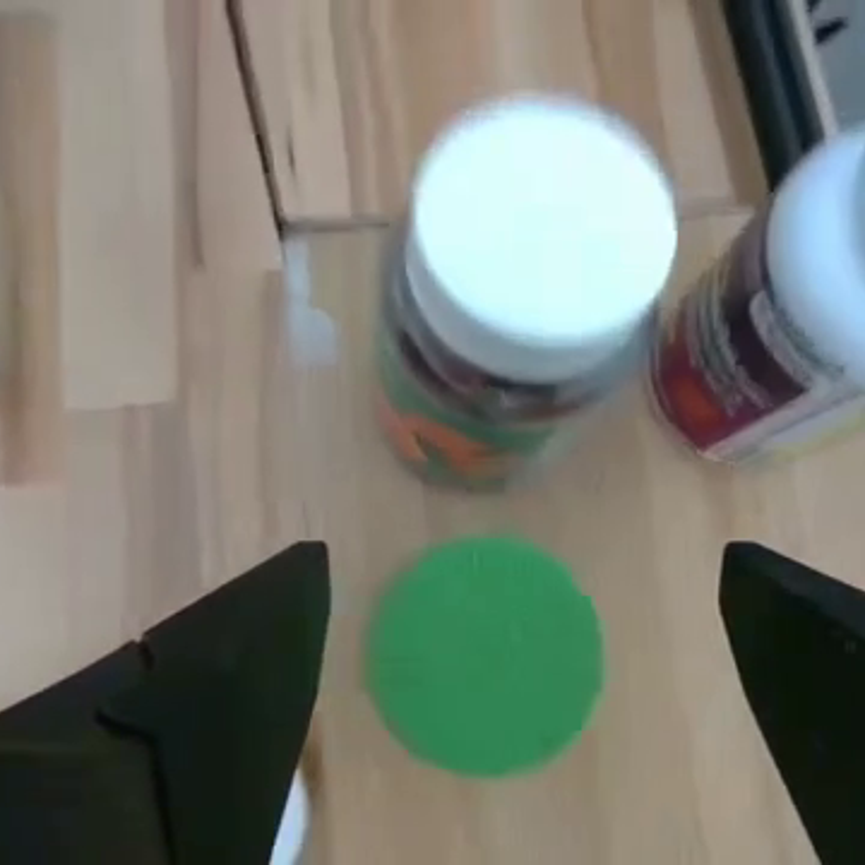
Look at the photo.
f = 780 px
What is the lateral distance, with direction, from the gripper tips to the green bottle? Tell me briefly.
Answer:
Looks like 0.6 centimetres left.
how far forward must the claw go to be level with the green bottle
Tell me briefly.
Answer:
Roughly 2.1 centimetres.
